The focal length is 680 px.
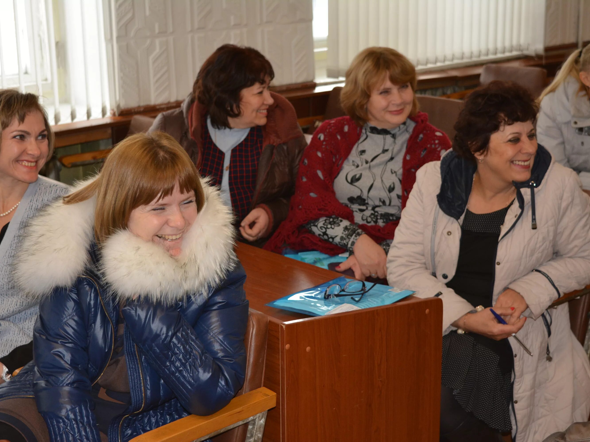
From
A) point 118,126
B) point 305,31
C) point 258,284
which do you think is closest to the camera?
point 258,284

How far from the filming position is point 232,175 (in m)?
2.75

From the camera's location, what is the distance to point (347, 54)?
4.65 metres

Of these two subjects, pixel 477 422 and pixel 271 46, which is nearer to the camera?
pixel 477 422

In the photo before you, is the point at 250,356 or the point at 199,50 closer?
the point at 250,356

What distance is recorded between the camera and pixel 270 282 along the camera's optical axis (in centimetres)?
198

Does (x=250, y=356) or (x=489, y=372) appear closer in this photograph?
(x=250, y=356)

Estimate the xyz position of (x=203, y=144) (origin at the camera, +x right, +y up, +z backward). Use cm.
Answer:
(-38, 31, -278)

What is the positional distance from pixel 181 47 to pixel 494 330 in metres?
2.50

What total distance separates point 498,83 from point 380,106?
0.60 meters

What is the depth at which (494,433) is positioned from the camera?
6.74ft

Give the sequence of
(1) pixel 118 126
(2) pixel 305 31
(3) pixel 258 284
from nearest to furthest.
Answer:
(3) pixel 258 284 < (1) pixel 118 126 < (2) pixel 305 31

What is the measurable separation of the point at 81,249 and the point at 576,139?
8.33ft

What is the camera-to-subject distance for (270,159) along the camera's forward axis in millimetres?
2751

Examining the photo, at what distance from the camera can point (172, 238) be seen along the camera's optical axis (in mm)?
1610

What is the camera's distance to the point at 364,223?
2651 mm

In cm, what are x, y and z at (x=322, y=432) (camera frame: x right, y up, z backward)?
(7, -52, -168)

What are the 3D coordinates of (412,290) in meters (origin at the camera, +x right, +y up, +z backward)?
(0.35, -0.21, -2.02)

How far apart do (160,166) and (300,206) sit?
3.81ft

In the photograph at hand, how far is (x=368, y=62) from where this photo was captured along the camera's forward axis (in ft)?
8.90

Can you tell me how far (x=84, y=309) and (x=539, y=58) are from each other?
516cm

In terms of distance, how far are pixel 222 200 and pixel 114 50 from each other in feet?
7.11

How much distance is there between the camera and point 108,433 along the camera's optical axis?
5.04ft
